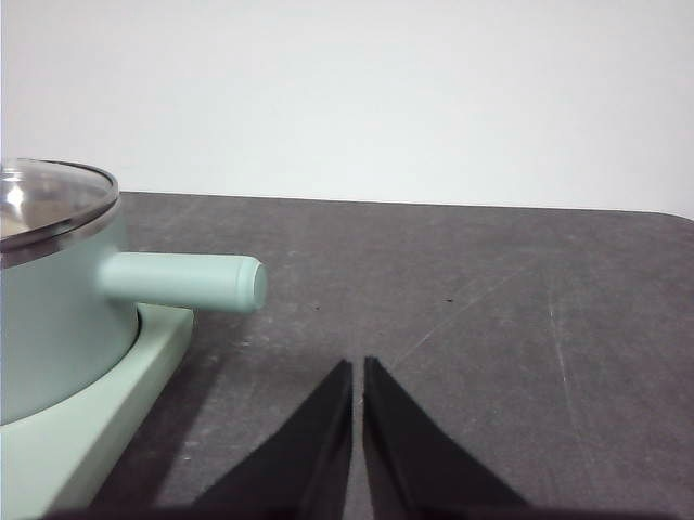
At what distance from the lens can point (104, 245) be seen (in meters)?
0.258

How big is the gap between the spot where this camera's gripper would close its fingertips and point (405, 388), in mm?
241

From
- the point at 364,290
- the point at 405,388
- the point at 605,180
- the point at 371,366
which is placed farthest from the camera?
the point at 605,180

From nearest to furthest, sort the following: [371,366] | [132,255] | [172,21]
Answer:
1. [371,366]
2. [132,255]
3. [172,21]

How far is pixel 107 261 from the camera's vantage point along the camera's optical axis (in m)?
0.259

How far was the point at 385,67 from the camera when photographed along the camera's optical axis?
2.153 ft

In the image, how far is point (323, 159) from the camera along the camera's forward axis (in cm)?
71.1

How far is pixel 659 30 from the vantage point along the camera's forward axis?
2.040 feet

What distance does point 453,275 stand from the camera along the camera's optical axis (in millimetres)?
520

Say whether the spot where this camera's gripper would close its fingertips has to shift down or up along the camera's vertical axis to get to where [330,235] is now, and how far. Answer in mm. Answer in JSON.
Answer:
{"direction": "up", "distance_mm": 58}

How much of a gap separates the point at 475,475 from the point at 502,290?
439 mm

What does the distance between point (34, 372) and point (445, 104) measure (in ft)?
1.907

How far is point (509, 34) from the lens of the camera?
63.3 centimetres

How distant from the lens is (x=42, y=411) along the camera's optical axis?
0.246m

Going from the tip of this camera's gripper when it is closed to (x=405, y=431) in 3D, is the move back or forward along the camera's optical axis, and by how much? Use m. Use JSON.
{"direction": "back", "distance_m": 0.039}

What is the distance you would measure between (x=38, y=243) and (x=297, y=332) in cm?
22.4

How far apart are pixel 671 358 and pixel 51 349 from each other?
1.424ft

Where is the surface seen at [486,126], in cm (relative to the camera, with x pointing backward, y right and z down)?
(-68.3, 18.2, -18.4)

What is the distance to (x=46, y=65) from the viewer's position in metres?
0.672

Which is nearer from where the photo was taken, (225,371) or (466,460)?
(466,460)

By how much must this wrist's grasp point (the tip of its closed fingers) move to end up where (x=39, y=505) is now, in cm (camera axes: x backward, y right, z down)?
(-7.5, -12.9, 7.1)

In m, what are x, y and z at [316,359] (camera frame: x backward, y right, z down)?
(-0.382, -0.031, 0.079)

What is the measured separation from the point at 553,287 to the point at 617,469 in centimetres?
23.3

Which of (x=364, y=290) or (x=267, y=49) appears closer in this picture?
(x=364, y=290)

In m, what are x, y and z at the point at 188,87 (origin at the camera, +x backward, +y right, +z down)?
(-0.677, -0.231, -0.236)

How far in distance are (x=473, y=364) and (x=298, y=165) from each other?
1.437ft

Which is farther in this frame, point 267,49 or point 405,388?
point 267,49
